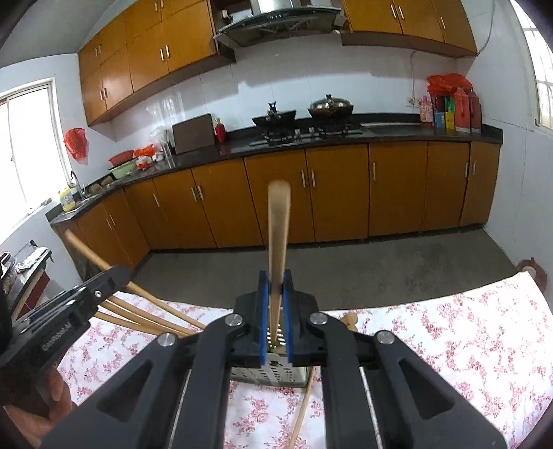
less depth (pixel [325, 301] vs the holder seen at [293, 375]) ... the holder seen at [293, 375]
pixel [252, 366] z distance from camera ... 7 cm
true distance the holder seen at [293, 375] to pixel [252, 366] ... 23 cm
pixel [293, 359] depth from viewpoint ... 7 cm
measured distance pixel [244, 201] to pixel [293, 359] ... 141 cm
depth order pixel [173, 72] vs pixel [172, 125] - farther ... pixel [172, 125]
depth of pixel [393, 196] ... 127 cm
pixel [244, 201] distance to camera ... 144 cm
